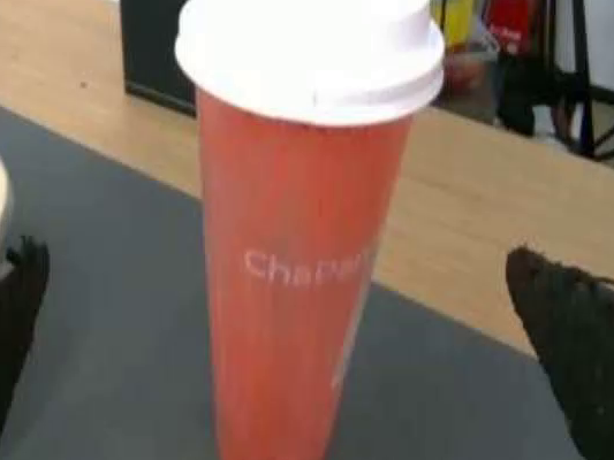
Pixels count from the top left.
Q: Between the red cup seen at (303,308) and the spot at (70,293), what's closest to the camera?
A) the red cup seen at (303,308)
B) the spot at (70,293)
A: A
Q: Hey, which is nearer the camera, the spot at (172,152) or the spot at (378,351)?
A) the spot at (378,351)
B) the spot at (172,152)
A: A
Q: closer to camera: the spot at (313,390) or the spot at (605,396)?
A) the spot at (313,390)
B) the spot at (605,396)
A: B
Q: Give me the depth of the spot at (442,199).
A) 25.7 cm
B) 48.9 cm
A: B
Q: What is the distance between the camera and the spot at (42,155)?
A) 45.6 cm
B) 24.6 cm
C) 84.6 cm
A: A
